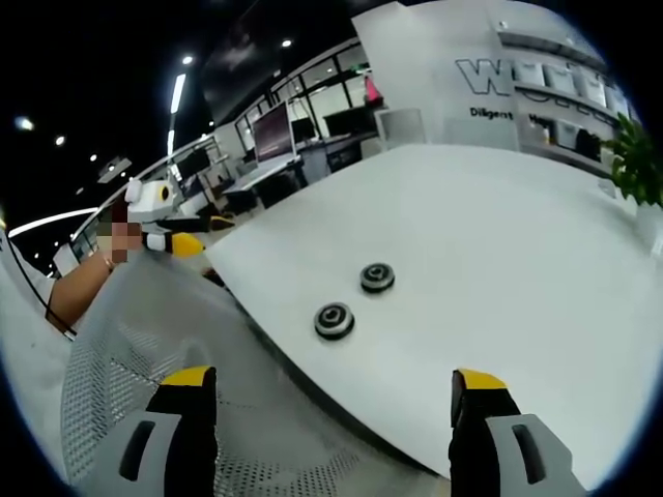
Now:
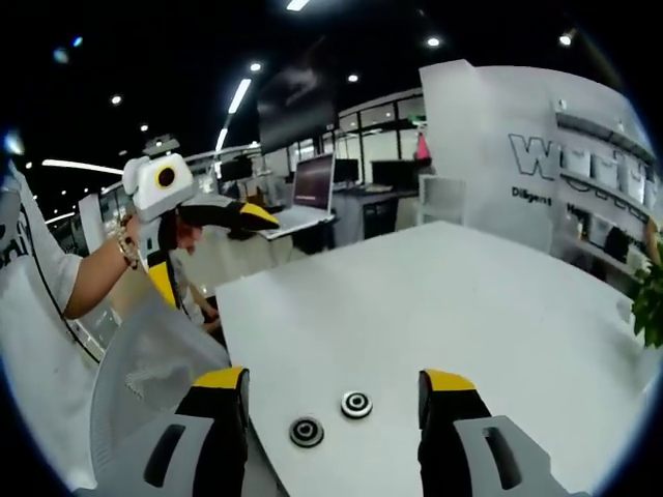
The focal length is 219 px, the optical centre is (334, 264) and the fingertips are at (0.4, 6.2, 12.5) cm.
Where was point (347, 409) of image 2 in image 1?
[368, 282]
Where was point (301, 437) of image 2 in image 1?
[329, 324]
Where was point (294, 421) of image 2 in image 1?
[318, 311]
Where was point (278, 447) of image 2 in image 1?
[306, 351]
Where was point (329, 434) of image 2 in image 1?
[357, 316]
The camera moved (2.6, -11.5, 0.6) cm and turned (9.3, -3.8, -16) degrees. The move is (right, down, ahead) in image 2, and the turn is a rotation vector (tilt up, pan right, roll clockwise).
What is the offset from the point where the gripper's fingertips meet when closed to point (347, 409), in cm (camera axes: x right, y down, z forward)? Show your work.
Match in image 1: (368, 282)
Lens distortion: too large to triangulate
Depth by eye: about 24.3 cm
Right of the camera: about 1.8 cm
Down from the camera: about 19.1 cm
From the fingertips = (right, down, depth) - fingertips = (1.8, 19.1, 24.3) - (0.4, 6.2, 12.5) = (1.4, 12.9, 11.8) cm
Between the fingers? no
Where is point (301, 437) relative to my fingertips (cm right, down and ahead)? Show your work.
Match in image 1: (329, 324)
Lens distortion: too large to triangulate
Depth by eye: about 20.6 cm
Right of the camera: about -4.0 cm
Down from the camera: about 21.4 cm
From the fingertips = (right, down, depth) - fingertips = (-4.0, 21.4, 20.6) - (0.4, 6.2, 12.5) = (-4.4, 15.2, 8.1) cm
Between the fingers? no
